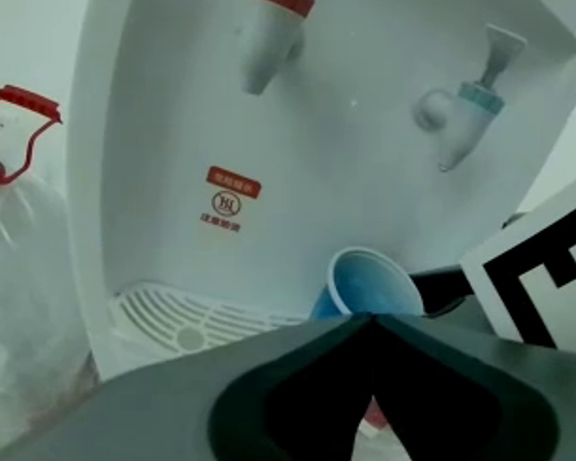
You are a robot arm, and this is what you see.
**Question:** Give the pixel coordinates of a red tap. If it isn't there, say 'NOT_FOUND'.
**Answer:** (x=278, y=12)

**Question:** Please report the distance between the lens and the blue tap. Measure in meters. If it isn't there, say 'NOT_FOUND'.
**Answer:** 0.113 m

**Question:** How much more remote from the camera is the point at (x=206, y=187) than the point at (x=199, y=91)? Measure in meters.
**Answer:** 0.037 m

